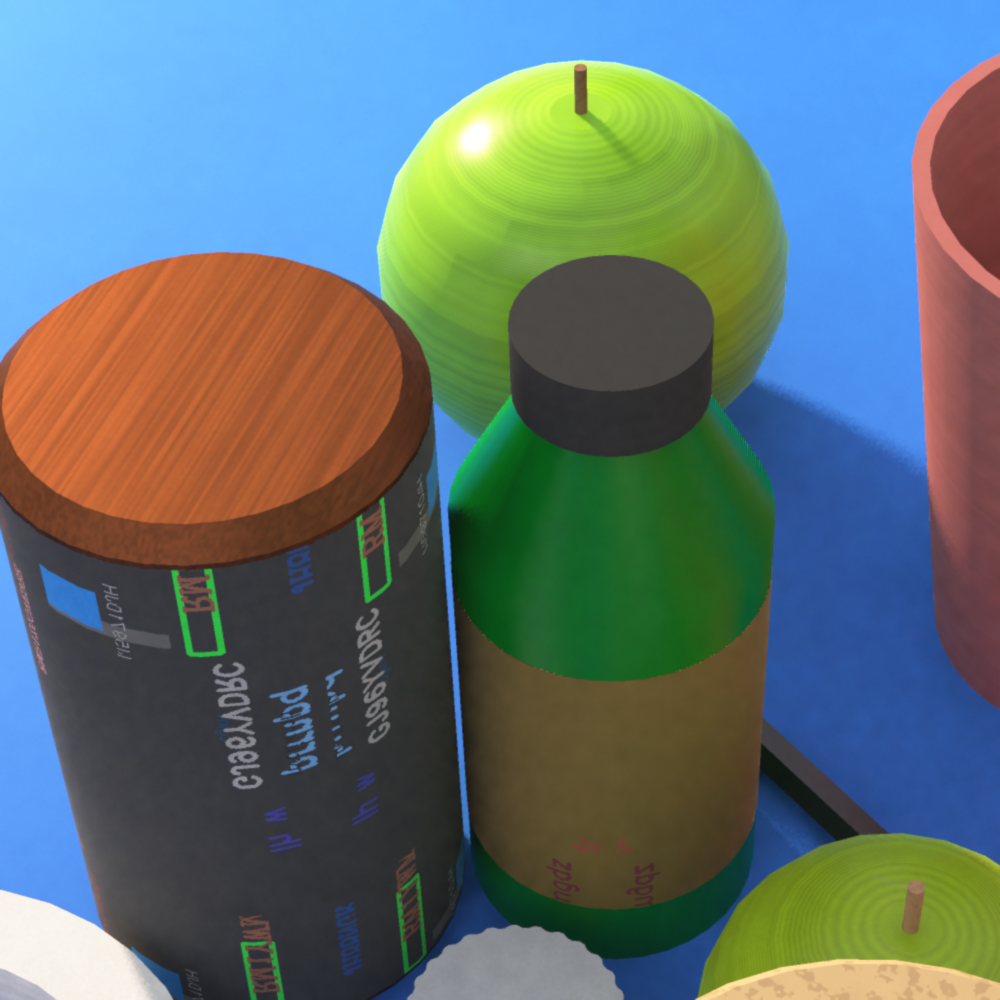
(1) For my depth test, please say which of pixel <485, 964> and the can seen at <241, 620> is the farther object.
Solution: pixel <485, 964>
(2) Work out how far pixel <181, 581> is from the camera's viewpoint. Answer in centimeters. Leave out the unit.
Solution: 34.2
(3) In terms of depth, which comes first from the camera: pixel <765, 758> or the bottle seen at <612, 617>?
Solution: bottle seen at <612, 617>
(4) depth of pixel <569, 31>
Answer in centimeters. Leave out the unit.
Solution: 62.9
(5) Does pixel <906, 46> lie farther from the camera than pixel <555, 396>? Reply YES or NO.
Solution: YES
